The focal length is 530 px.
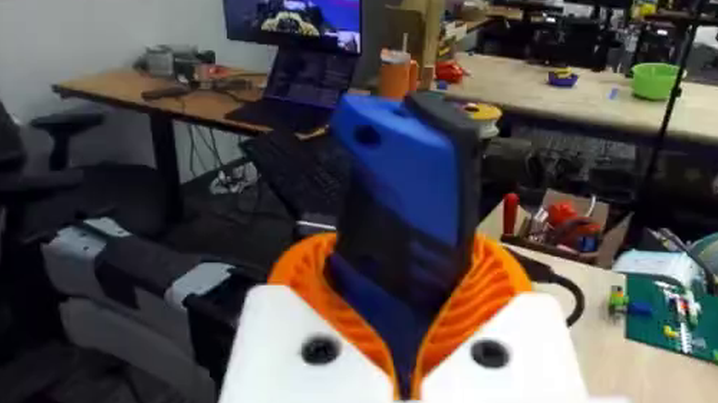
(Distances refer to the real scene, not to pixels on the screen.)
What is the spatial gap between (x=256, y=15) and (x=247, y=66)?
1041 mm

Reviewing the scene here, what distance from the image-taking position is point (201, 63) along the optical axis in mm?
2247

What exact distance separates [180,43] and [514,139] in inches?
72.26

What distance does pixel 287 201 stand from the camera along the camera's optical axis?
1018 millimetres

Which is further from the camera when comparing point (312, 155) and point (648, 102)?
point (648, 102)

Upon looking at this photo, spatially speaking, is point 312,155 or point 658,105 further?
point 658,105

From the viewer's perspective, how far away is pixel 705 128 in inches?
74.40

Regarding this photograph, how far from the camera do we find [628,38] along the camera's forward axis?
4.43 m

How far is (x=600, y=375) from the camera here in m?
0.61

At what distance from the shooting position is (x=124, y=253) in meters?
0.46

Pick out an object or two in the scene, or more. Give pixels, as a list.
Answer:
- blue screwdriver [404,198]

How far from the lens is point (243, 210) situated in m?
2.73

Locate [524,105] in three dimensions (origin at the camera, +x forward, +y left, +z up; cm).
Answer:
(207.5, -66.5, 38.6)

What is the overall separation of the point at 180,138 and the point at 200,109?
1.07 meters

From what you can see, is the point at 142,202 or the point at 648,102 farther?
the point at 648,102

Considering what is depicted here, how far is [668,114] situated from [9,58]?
7.626 ft

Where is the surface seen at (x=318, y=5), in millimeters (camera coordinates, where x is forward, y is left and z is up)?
(1875, 143, 698)

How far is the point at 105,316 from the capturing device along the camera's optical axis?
476mm
